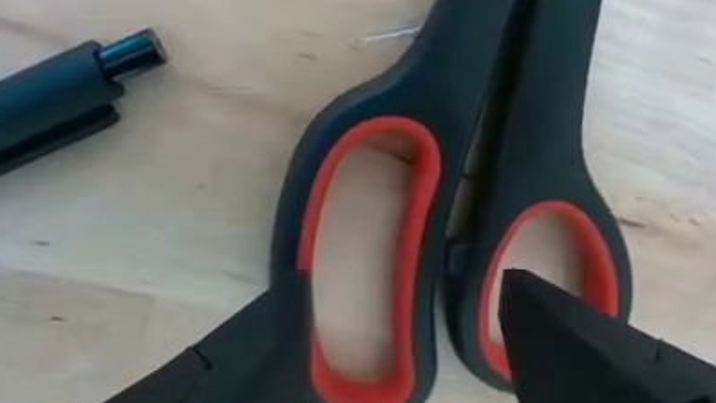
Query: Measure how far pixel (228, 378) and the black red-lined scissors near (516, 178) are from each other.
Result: Approximately 0.065 m
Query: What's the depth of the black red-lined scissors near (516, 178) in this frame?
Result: Approximately 0.108 m
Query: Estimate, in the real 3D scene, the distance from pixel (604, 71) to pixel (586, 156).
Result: Approximately 0.017 m
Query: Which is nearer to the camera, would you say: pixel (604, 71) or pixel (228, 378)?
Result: Pixel (228, 378)
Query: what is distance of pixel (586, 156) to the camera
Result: Approximately 0.116 m
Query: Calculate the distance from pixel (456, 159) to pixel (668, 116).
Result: Approximately 0.045 m
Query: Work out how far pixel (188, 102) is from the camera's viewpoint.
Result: Approximately 0.103 m
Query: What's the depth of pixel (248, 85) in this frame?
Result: Approximately 0.103 m
